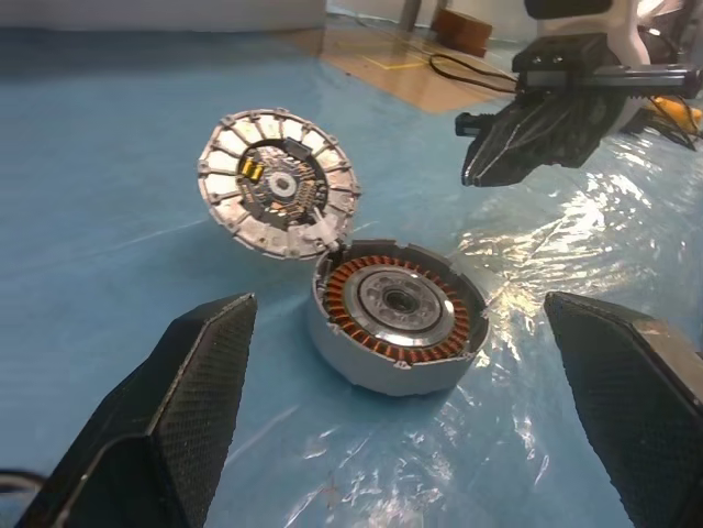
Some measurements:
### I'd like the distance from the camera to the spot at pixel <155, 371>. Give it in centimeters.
6.7 cm

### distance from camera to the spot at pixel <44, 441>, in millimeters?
164 mm

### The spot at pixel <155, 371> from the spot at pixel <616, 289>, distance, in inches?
15.1 in

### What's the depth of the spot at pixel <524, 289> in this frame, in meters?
0.318 m

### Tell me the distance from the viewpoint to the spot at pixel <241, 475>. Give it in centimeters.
17.3 cm

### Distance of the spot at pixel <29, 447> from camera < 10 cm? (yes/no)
No

